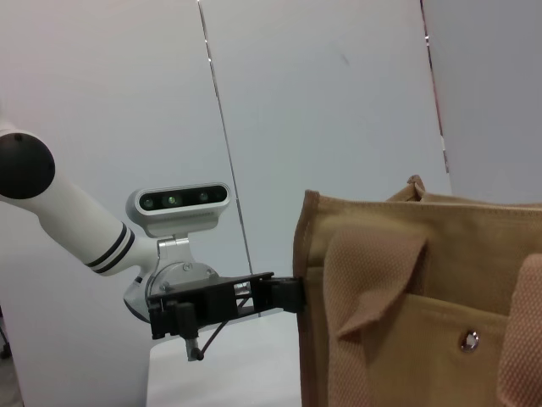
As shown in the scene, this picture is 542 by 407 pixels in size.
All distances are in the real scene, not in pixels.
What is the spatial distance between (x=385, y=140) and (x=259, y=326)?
39.5 centimetres

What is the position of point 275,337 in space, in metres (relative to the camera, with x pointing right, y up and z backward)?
(-0.002, -0.206, -0.795)

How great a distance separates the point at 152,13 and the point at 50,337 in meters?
0.537

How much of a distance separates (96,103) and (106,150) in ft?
0.247

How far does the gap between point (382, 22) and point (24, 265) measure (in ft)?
2.341

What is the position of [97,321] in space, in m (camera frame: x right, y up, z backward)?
(-0.288, -0.188, -0.831)

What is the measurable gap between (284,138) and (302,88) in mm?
91

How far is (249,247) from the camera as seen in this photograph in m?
0.890

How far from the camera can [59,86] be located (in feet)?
2.632

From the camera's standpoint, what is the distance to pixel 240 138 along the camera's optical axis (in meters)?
0.870

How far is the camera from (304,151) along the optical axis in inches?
35.23

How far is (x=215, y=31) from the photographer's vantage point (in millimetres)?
846

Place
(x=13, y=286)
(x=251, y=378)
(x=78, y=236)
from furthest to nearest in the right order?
(x=13, y=286) > (x=251, y=378) > (x=78, y=236)

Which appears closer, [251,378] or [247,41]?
[251,378]

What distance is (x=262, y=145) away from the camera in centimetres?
87.8

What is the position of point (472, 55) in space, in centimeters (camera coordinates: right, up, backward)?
(31.4, 23.9, -83.0)

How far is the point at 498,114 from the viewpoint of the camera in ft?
2.644

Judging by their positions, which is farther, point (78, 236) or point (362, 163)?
point (362, 163)

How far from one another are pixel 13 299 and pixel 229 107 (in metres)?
0.457

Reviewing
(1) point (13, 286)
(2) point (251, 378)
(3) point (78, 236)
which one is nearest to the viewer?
(3) point (78, 236)

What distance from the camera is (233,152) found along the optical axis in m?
0.870

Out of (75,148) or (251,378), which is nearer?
(251,378)

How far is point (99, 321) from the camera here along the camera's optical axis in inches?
32.73
